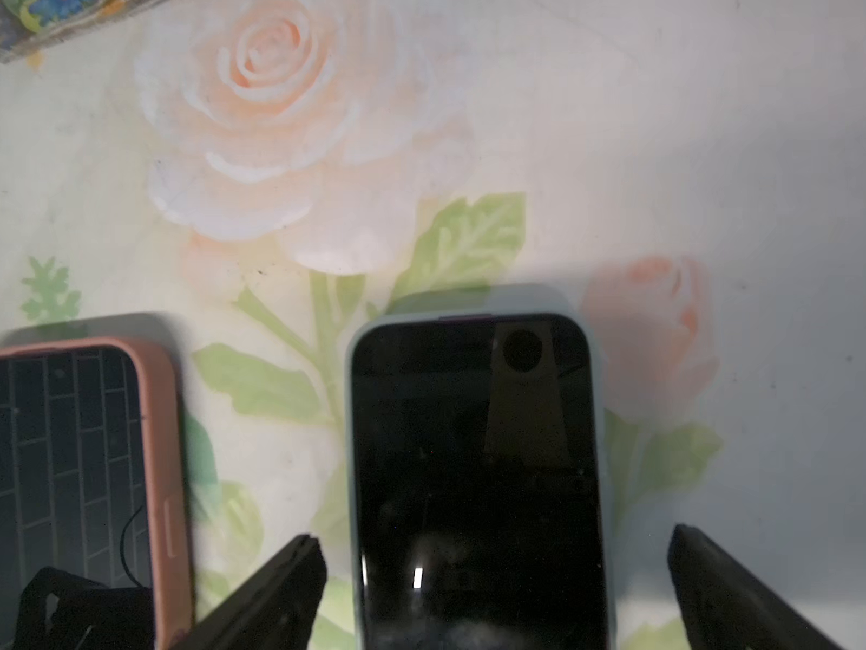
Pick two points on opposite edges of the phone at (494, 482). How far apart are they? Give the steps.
True size ≈ 7.0 cm
Edges: (350, 487), (599, 479)
Size in the image = √((599 - 350)² + (487 - 479)²) = 249 px
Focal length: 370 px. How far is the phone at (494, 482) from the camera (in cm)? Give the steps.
Distance = focal length × true size / size in the image = 370 × 7.0 / 249 = 10.4 cm
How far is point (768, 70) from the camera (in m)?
0.11
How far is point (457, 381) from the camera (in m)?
0.10
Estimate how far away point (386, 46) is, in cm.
12.3
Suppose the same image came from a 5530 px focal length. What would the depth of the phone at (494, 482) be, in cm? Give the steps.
Distance = focal length × true size / size in the image = 5530 × 7.0 / 249 = 155.5 cm
